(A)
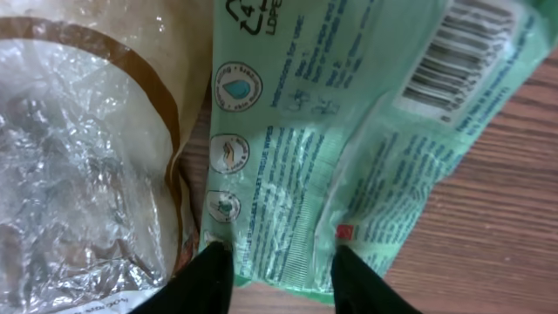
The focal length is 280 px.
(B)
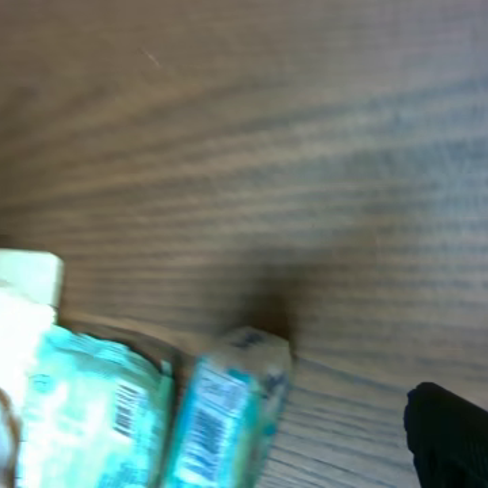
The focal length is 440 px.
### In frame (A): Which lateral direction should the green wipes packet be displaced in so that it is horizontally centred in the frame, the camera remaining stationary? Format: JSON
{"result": "left"}

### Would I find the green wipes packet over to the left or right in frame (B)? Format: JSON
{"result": "left"}

